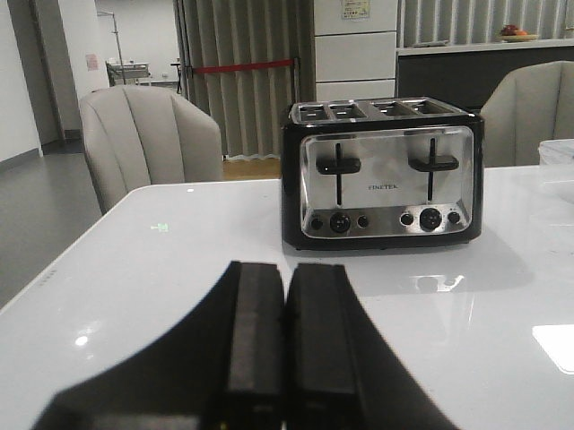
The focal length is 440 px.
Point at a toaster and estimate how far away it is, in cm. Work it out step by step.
Location: (385, 173)
Endpoints: (282, 174), (483, 172)
Size in the image = √((483 − 282)² + (174 − 172)²) = 201 px
Physical size ≈ 25.0 cm
Depth = focal length × physical size / size in the image = 440 × 25.0 / 201 = 54.7 cm
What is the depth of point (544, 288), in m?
0.479
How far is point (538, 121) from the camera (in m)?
1.677
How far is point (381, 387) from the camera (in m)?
0.073
